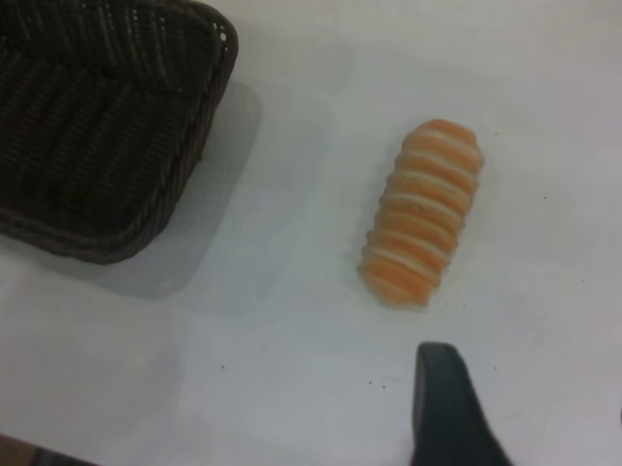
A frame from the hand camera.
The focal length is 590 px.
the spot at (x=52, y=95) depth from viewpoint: 50.9 centimetres
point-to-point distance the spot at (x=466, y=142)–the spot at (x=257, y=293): 19.3 centimetres
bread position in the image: (x=423, y=226)
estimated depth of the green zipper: no green zipper in view
